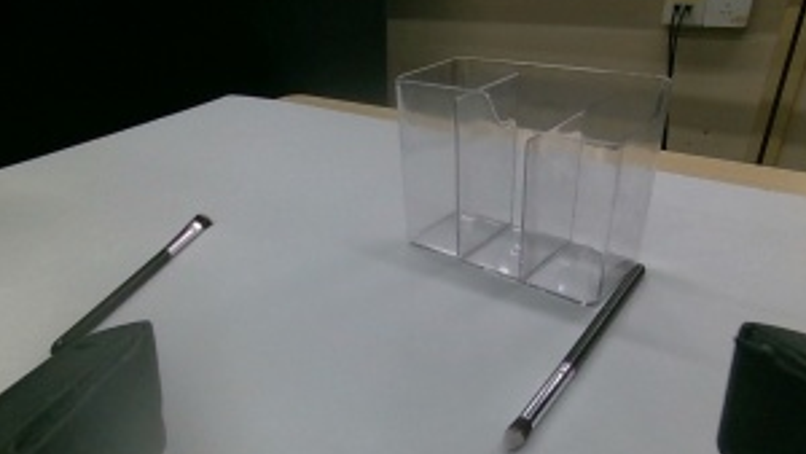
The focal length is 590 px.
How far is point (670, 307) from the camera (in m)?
0.291
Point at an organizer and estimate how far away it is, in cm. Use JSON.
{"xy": [527, 135], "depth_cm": 27.2}
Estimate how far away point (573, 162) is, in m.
0.262
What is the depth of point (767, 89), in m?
1.257
